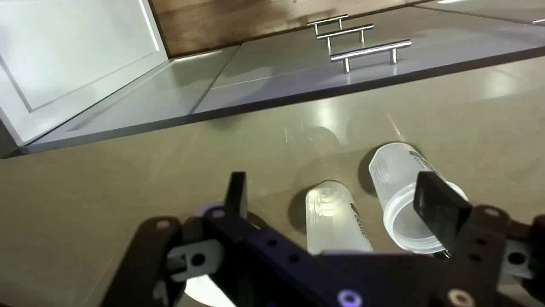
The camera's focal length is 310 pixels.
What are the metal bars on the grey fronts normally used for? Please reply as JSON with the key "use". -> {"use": "pulling drawers open and pushing them closed"}
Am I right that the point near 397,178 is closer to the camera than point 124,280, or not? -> No
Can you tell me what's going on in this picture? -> A dark gripper is held above a shiny beige-grey countertop with a couple of pale, cup-like containers on it, and there are drawer fronts with metal handles and a wood-look floor beyond.
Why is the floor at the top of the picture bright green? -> The floor there isn't green; it's brown and looks like wood.
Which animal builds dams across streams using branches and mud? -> Beavers build dams across streams with branches and mud.
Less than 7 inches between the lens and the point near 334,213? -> No
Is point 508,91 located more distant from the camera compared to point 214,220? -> Yes
